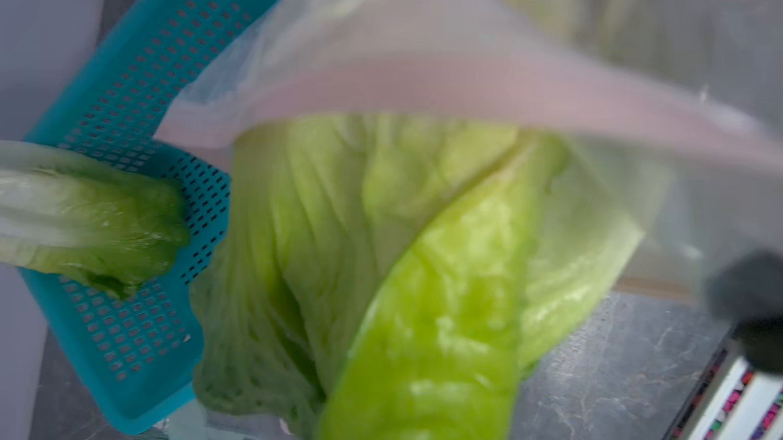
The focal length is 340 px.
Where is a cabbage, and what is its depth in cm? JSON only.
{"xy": [26, 204], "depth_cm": 27.4}
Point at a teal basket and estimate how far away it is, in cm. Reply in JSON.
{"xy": [131, 345], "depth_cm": 35.9}
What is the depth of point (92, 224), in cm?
30.3
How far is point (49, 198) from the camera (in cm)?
28.0
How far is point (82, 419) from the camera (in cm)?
48.6
